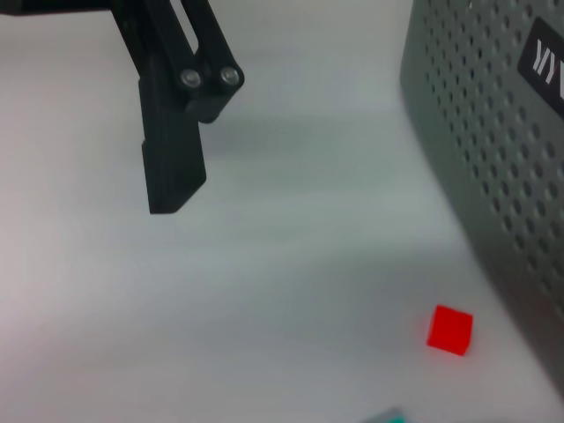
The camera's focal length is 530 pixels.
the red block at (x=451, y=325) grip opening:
1.6 cm
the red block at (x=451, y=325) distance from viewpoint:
22.2 cm
